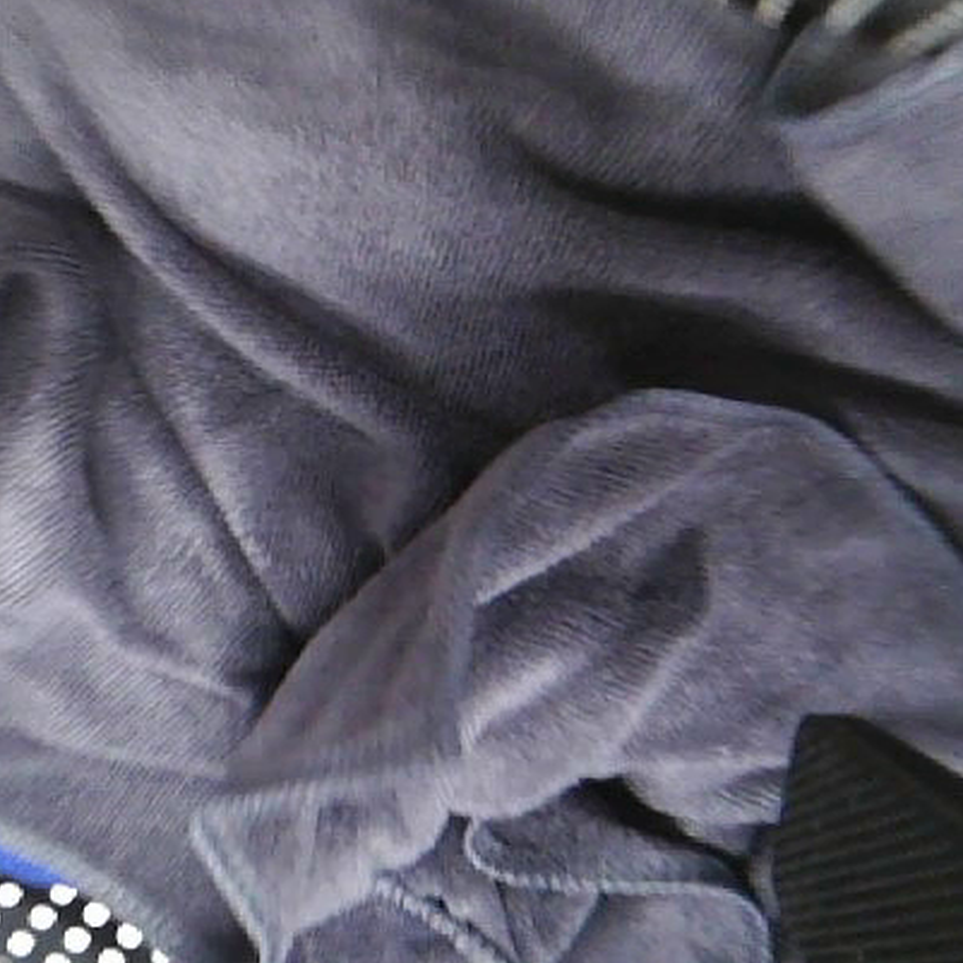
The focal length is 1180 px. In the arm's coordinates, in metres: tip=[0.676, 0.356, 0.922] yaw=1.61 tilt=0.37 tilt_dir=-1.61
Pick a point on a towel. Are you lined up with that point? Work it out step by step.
Towel: pixel (392, 452)
Where the gripper would land: (468, 570)
Offset right in the image: about -0.023 m
Offset up in the image: about 0.006 m
Image right, in the arm's axes = (cos(yaw), sin(yaw)) = (cos(1.61), sin(1.61)) = (-0.039, 0.999)
Image up, in the arm's axes = (-sin(yaw), cos(yaw)) = (-0.999, -0.039)
Move = offset right * image right + offset up * image up = -0.023 * (-0.039, 0.999) + 0.006 * (-0.999, -0.039) = (-0.005, -0.023) m
New position = tip + move = (0.676, 0.356) + (-0.005, -0.023) = (0.671, 0.333) m
Length of the move = sqrt((-0.005)^2 + (-0.023)^2) = 0.024 m
Lined up (within 0.02 m)? 0.024 >= 0.02, so no
